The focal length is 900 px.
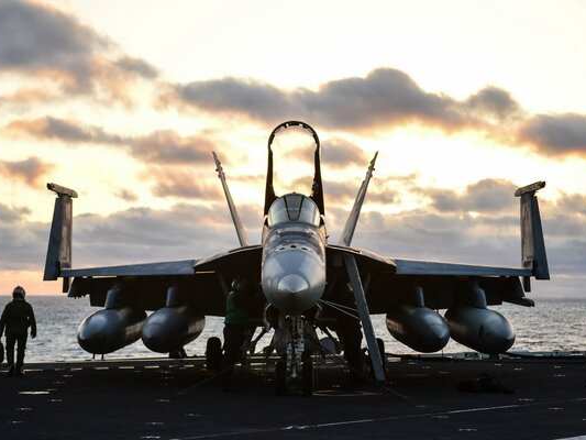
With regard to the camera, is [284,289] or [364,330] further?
[364,330]

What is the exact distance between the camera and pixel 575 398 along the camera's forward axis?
13.0m

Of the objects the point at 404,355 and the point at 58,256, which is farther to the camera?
the point at 404,355

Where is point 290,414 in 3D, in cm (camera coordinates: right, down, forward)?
(-3, 236, 1088)

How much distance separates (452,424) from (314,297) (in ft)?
11.2

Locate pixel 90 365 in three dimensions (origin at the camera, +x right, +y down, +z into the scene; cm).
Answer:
(-481, 347, 2126)

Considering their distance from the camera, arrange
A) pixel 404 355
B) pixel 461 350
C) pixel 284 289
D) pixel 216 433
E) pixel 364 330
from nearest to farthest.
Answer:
pixel 216 433, pixel 284 289, pixel 364 330, pixel 404 355, pixel 461 350

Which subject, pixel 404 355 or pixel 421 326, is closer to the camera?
pixel 421 326

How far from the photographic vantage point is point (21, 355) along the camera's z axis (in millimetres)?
17405

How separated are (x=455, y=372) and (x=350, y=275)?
5.68 m

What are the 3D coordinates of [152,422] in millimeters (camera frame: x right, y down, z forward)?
(-1560, 2249, 9915)

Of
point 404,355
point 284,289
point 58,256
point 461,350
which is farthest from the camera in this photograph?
point 461,350

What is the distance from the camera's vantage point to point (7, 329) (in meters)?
17.7

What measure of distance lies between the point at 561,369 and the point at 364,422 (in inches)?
462

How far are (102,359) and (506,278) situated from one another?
11.2 metres

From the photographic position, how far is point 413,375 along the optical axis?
734 inches

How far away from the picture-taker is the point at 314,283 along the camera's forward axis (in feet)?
41.9

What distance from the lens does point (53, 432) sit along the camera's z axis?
9.00m

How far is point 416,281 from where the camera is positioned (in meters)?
18.7

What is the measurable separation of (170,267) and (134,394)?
4286 millimetres

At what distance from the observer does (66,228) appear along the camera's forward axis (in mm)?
19956

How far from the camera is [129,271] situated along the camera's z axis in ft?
58.6

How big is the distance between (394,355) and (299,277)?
14.9m
